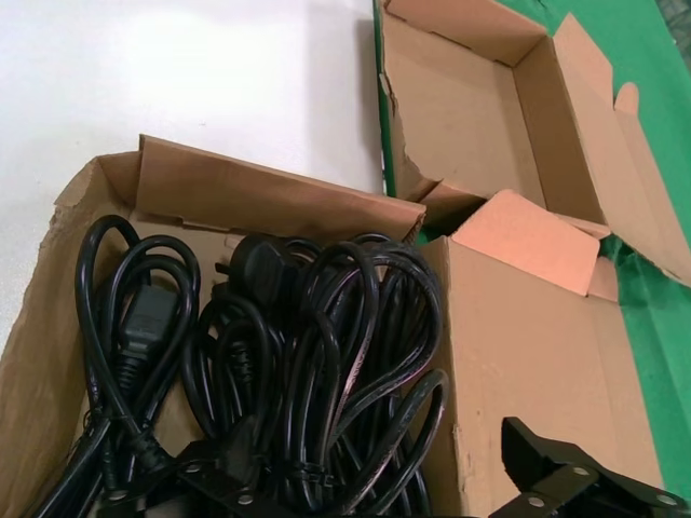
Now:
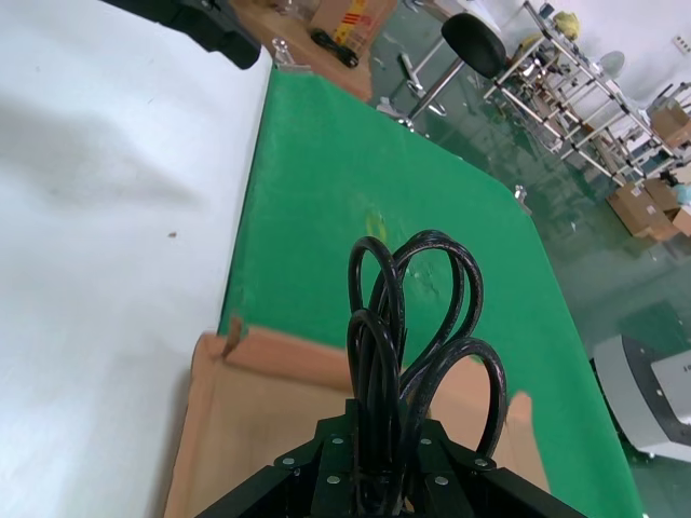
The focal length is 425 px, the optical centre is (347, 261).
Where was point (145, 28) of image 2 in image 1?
out of view
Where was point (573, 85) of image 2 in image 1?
out of view
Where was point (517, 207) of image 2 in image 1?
out of view
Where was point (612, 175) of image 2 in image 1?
out of view
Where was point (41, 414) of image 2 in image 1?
[275, 27]
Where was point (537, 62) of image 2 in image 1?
out of view
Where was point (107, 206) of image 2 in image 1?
out of view
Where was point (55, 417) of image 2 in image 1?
[284, 30]
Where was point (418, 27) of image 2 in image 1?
out of view
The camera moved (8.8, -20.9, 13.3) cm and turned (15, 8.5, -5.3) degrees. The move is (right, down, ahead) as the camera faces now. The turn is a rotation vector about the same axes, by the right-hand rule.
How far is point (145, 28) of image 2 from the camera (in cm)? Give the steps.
Same point in image 1: out of view, so can't triangulate
Depth ≈ 52.1 cm
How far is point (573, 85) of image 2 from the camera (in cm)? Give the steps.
Same point in image 1: out of view, so can't triangulate
Depth ≈ 410.8 cm
